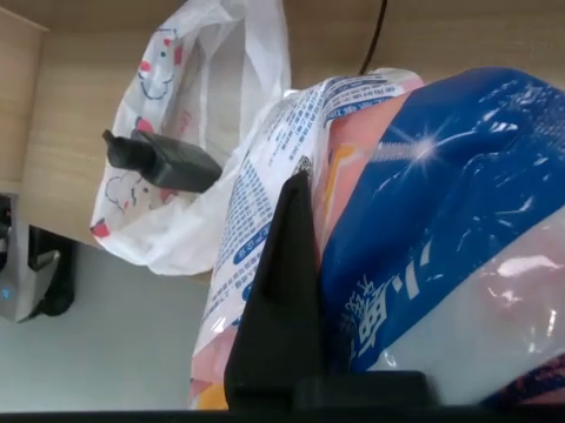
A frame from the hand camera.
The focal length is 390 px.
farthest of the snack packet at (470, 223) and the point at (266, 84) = point at (266, 84)
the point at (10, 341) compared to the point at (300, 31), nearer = point at (300, 31)
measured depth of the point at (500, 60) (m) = 0.345
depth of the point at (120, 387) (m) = 1.511
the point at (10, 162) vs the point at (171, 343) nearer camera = point at (10, 162)
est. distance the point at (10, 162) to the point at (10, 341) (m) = 1.623
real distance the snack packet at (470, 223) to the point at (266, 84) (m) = 0.370
